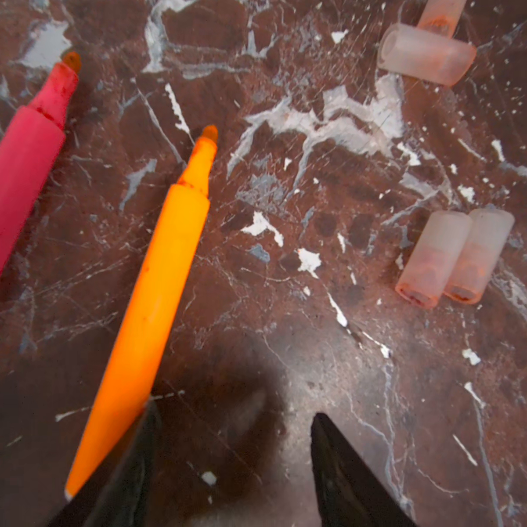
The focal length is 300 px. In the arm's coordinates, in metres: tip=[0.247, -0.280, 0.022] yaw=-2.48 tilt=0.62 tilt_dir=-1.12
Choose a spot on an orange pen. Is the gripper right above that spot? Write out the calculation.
Orange pen: at (124, 390)
Spot straight below the gripper: (225, 417)
Gap right in the image ≈ -0.034 m
Gap up in the image ≈ 0.014 m
Image right, in the arm's axes = (cos(yaw), sin(yaw)) = (cos(-2.48), sin(-2.48)) = (-0.789, -0.614)
Image up, in the arm's axes = (-sin(yaw), cos(yaw)) = (0.614, -0.789)
Move = gap right · image right + gap up · image up = -0.034 · (-0.789, -0.614) + 0.014 · (0.614, -0.789) = (0.035, 0.010) m
New position = tip + move = (0.247, -0.280) + (0.035, 0.010) = (0.282, -0.270) m
Distance to move = √(0.035² + 0.010²) = 0.036 m
Lined up (within 0.02 m)? 0.036 ≥ 0.02, so no
